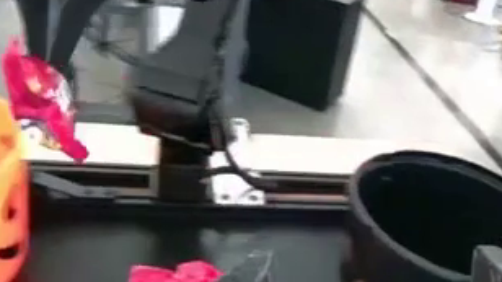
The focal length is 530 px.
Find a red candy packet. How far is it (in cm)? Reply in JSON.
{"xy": [36, 85], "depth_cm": 28.6}
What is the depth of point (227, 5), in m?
0.486
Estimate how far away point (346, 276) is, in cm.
43.7
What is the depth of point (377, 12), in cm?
447.0
